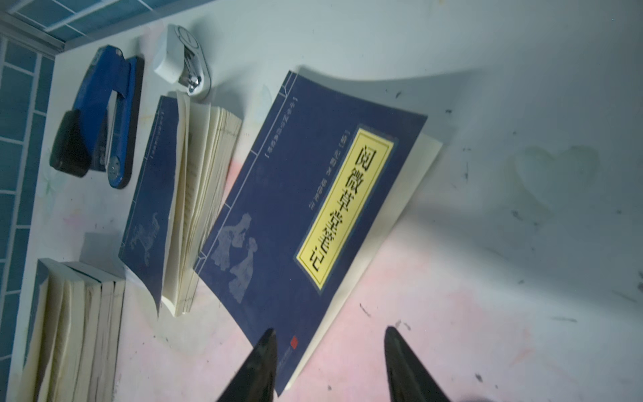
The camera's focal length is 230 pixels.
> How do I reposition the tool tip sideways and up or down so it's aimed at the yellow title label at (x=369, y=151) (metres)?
right 0.029 meters / up 0.053 meters
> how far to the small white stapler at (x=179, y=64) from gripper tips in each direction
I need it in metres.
left 0.133 meters / up 0.103 meters / forward 0.177 meters
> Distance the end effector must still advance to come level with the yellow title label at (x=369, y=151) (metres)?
0.077 meters
